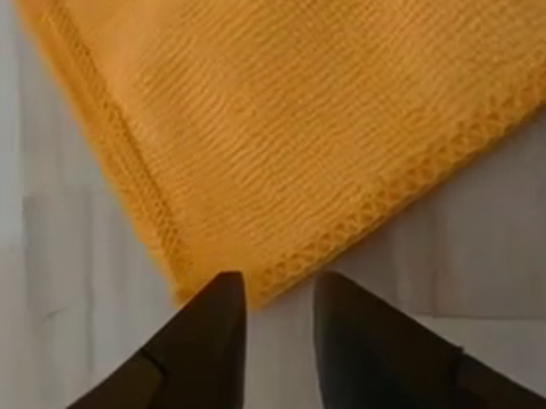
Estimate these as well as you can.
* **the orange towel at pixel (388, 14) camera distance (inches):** 4.9
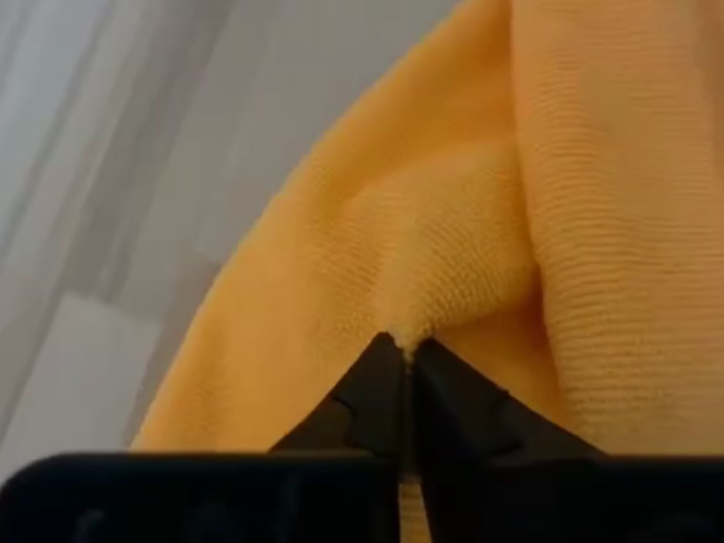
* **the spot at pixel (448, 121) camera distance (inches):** 5.4
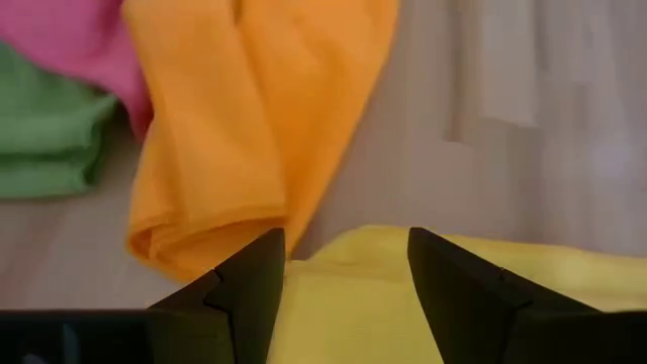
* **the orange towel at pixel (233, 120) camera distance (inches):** 6.1
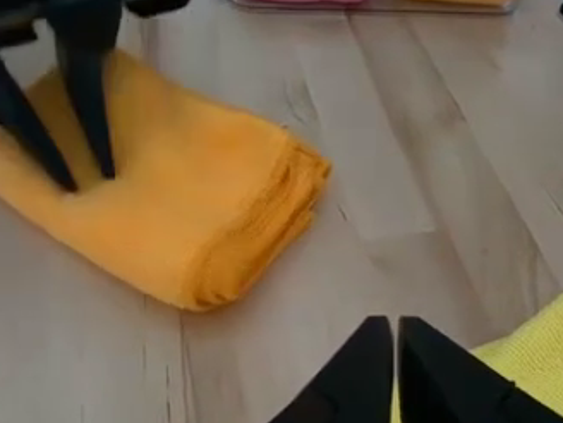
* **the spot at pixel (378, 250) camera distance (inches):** 11.0
